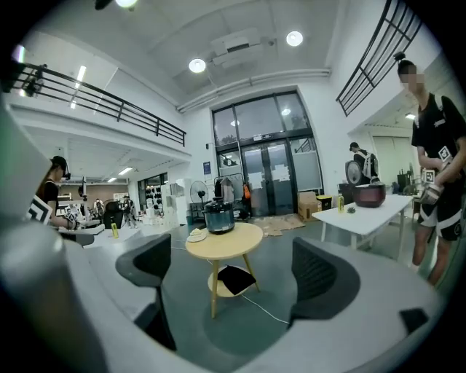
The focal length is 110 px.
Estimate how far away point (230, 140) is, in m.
3.97
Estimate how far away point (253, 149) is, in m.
3.69
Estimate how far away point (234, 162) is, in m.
3.93
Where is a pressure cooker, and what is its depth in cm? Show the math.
Position in the image: (219, 216)
Edges: (204, 217), (233, 213)
Apparent size = √((233 - 204)² + (217 - 213)²) = 29 px
Real size ≈ 24.0 cm
Distance from the camera = focal length · real size / apparent size = 110 · 24.0 / 29 = 91.0 cm
